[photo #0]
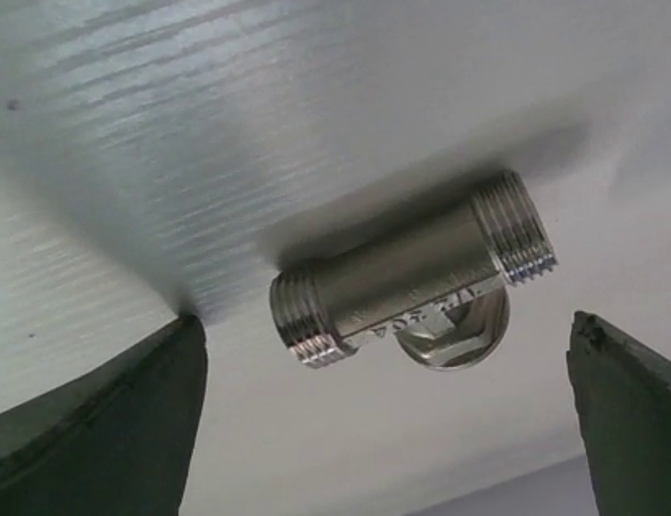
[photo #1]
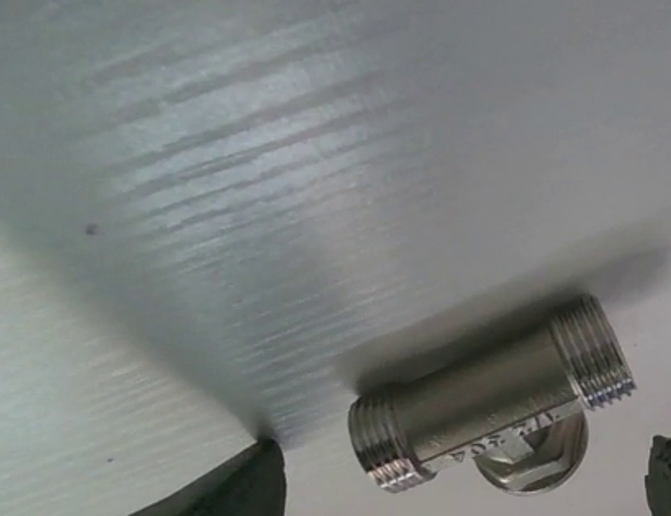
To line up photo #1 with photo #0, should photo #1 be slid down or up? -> Up
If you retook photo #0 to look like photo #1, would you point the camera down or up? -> Up
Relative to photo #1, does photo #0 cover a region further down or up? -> Down
